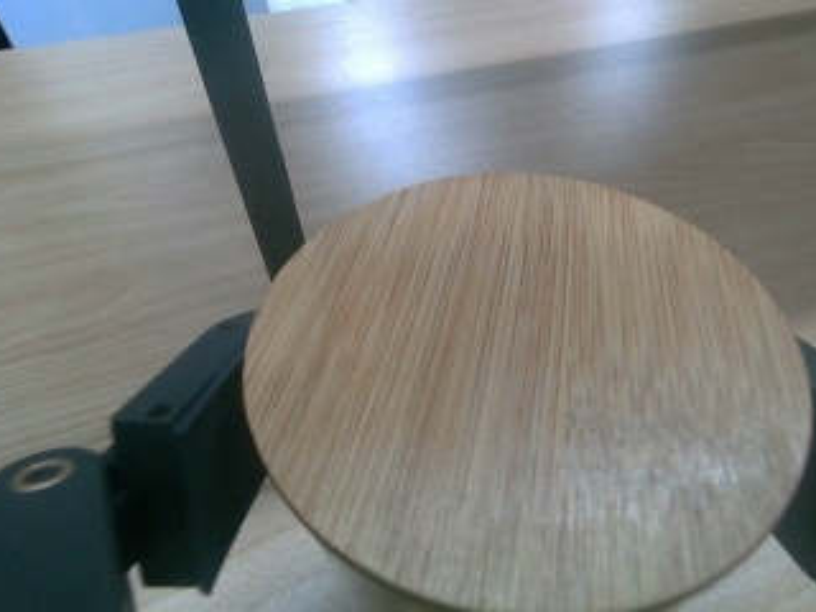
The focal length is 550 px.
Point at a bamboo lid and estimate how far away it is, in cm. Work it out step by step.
Pixel: (529, 401)
Edges: (246, 391), (807, 391)
Size in the image = 807 - 246 = 561 px
True size ~ 6.0 cm
Depth = focal length * true size / size in the image = 550 * 6.0 / 561 = 5.9 cm
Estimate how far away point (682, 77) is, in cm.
30.3
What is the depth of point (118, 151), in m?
0.26
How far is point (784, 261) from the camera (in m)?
0.20
